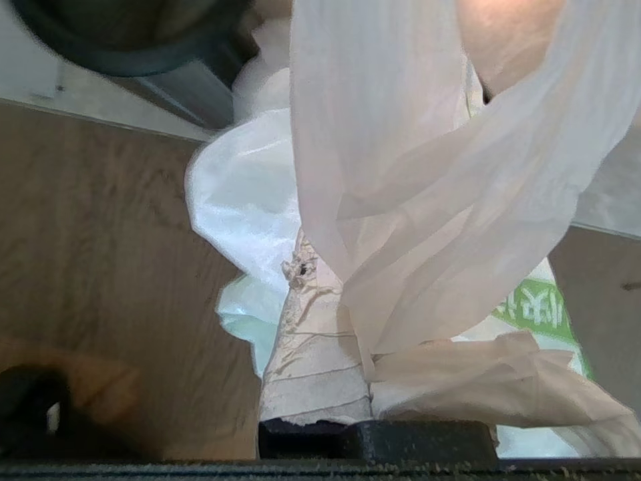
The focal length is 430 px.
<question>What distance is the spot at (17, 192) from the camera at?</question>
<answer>64.9 centimeters</answer>
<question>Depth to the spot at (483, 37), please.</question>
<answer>59.8 centimeters</answer>
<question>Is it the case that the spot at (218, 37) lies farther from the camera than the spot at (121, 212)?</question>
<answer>no</answer>
